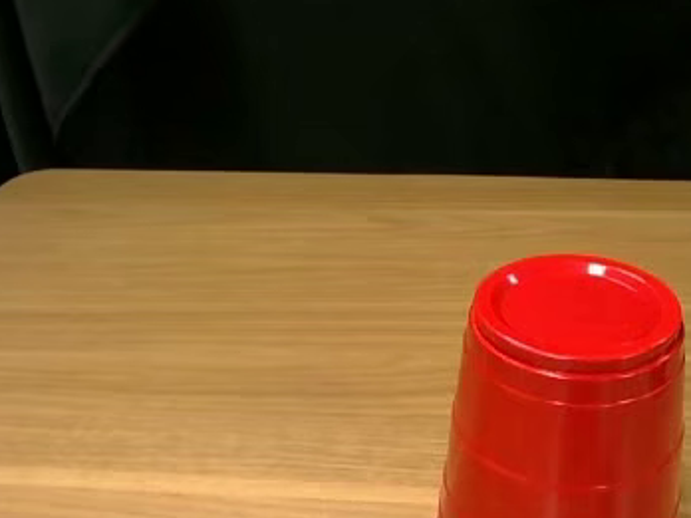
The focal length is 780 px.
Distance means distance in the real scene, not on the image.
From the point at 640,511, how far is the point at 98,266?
1.290 feet

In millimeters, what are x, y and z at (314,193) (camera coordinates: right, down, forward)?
(-22, -49, 603)

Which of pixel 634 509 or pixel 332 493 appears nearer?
pixel 634 509

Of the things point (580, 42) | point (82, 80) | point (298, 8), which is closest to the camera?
point (580, 42)

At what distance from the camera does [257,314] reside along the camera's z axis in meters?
0.449

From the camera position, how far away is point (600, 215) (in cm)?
53.9

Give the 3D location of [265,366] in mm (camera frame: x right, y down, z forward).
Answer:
(-41, 55, 403)

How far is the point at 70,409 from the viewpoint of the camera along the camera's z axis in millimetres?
383

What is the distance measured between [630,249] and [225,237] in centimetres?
27.0

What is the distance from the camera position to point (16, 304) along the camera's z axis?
47.8cm

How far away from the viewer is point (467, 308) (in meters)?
0.440

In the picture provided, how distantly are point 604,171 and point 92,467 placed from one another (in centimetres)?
45.8

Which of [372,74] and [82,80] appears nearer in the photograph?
[372,74]

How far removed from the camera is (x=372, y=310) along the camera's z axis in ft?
1.459

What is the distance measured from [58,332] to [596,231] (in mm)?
340

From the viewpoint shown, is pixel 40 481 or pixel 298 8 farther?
pixel 298 8

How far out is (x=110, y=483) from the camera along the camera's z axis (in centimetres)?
33.4

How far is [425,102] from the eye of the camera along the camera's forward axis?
2.102ft

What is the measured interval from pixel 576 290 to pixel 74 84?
0.573 metres

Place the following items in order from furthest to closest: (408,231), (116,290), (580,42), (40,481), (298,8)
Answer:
1. (298,8)
2. (580,42)
3. (408,231)
4. (116,290)
5. (40,481)

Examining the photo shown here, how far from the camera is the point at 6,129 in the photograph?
2.406ft

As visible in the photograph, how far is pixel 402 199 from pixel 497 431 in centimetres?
38.0

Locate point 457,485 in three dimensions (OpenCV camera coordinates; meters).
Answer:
(0.035, 0.072, 0.240)
